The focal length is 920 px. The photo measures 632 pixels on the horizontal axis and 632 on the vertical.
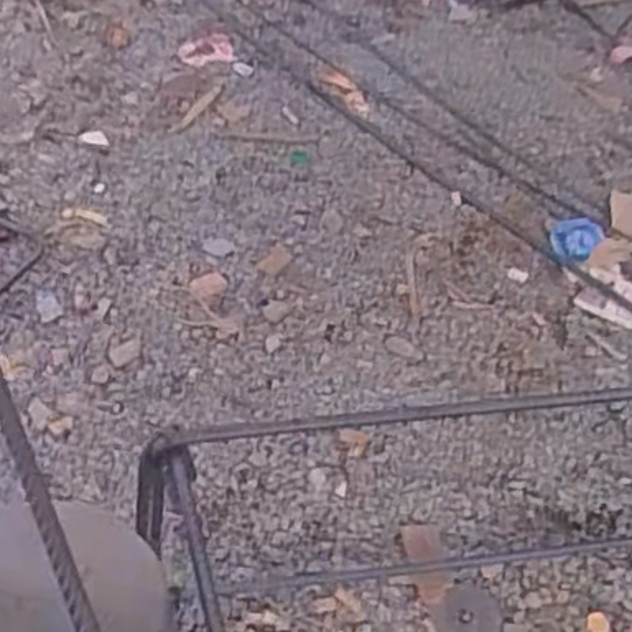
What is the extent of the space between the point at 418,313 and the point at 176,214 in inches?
13.39

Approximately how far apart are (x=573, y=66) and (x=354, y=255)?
71.1cm

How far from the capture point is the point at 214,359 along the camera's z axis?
105.0cm

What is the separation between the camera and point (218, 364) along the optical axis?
3.436 feet

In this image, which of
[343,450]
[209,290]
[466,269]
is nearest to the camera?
[343,450]

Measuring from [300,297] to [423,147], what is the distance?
1.300 ft

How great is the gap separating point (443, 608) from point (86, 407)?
1.379ft

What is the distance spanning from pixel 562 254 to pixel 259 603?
66.9cm

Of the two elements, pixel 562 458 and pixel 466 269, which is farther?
pixel 466 269

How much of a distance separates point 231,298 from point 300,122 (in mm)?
379

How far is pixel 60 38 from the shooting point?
4.614 feet

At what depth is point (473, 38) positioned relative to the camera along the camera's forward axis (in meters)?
1.690

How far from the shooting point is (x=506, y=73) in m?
1.604

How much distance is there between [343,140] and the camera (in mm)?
1377

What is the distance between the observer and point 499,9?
177.6cm

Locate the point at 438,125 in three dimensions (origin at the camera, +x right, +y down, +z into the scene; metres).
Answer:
(0.190, -0.296, 1.449)

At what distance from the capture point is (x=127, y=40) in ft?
4.685

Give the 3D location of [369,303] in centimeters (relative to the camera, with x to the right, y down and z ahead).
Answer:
(6.6, -1.5, 115.3)

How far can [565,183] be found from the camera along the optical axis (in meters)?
1.393

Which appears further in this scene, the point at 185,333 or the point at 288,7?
the point at 288,7

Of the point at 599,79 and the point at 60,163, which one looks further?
the point at 599,79

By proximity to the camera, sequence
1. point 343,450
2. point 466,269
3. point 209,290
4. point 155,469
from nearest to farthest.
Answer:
point 155,469 < point 343,450 < point 209,290 < point 466,269

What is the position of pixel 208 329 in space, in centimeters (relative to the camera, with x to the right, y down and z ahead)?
(-12.6, 1.6, 107.2)
